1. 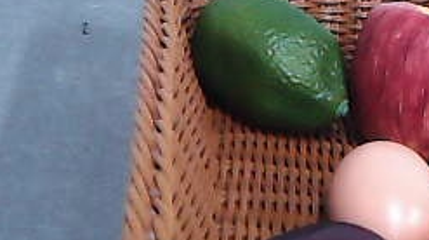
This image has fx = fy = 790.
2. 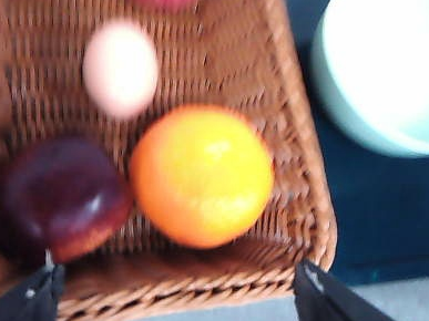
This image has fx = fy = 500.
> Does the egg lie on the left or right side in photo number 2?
left
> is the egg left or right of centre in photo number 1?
right
